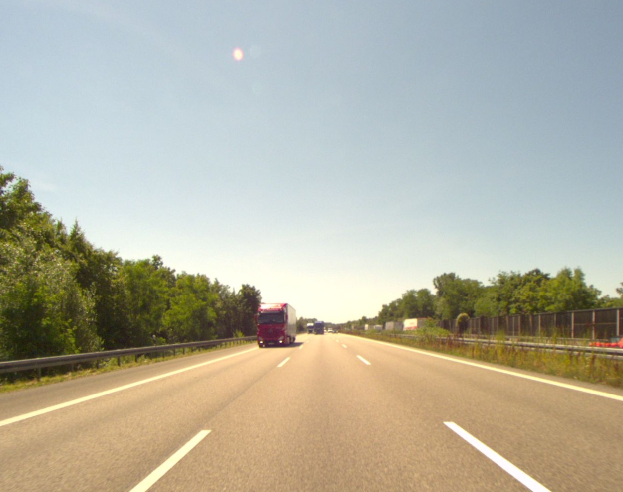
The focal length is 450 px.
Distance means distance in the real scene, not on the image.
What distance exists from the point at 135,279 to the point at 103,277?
467 cm

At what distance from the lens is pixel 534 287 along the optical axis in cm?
6630

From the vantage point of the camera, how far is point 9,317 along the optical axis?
16.6 m

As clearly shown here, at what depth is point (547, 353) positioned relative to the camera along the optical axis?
1532 cm

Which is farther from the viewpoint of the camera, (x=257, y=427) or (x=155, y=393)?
(x=155, y=393)

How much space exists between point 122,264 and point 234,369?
18668 mm

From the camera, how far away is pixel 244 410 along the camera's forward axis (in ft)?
29.4

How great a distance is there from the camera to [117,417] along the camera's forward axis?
859 cm

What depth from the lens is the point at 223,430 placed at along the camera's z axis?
7125mm

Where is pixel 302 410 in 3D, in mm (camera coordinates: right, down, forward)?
(-195, 3297, 8665)

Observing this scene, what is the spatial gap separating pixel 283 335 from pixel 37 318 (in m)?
23.4

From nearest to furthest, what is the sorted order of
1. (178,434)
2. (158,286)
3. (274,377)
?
(178,434), (274,377), (158,286)

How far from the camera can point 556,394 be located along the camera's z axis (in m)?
9.89

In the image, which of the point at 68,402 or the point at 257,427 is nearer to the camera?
the point at 257,427

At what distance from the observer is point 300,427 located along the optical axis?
23.5 ft

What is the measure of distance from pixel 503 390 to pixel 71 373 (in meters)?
15.0

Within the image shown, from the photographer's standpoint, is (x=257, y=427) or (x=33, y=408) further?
(x=33, y=408)

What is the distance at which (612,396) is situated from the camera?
9.33 meters

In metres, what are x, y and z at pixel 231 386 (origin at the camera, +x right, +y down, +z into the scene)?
(-2.38, 4.14, 12.82)

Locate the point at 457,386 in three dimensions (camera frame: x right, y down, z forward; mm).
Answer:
(3890, 3730, 11520)

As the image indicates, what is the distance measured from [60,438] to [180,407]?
2.96 meters

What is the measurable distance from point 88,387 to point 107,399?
3024 millimetres

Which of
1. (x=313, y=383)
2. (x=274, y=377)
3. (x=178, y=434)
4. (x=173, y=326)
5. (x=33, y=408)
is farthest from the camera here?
(x=173, y=326)
